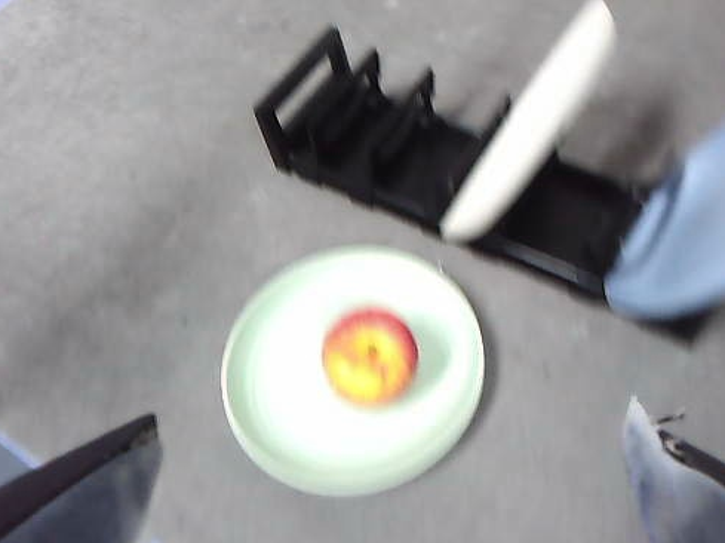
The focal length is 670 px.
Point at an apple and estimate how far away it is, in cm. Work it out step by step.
Location: (369, 350)
Edge pixels: (369, 307), (369, 404)
Span in the image = 404 − 307 = 97 px
True span ≈ 6.8 cm
Depth = focal length × true span / span in the image = 670 × 6.8 / 97 = 47.0 cm
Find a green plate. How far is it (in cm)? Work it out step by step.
Location: (320, 444)
Edge pixels: (221, 370), (482, 370)
Span in the image = 482 − 221 = 261 px
True span ≈ 19.9 cm
Depth = focal length × true span / span in the image = 670 × 19.9 / 261 = 51.1 cm
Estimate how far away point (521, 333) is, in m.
0.53
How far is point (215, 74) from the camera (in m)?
0.71
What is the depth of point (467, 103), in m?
0.66
